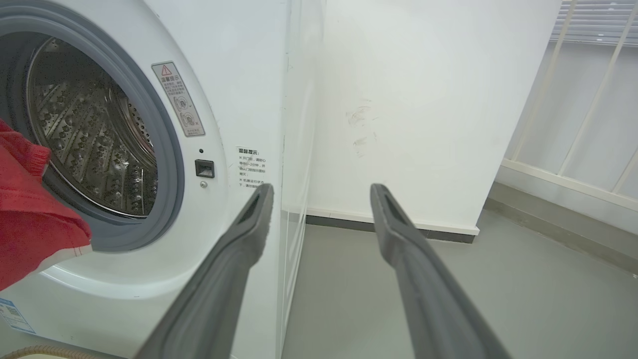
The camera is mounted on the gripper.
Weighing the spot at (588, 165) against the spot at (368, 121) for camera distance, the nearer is the spot at (368, 121).
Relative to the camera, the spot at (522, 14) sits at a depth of 69.1 centimeters.
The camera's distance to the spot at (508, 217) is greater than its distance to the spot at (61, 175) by 77.1 centimeters.
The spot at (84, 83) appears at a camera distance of 56.5 centimeters.
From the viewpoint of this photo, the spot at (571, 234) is 101.6 centimeters away.
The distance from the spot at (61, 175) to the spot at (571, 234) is 170.5 centimeters.
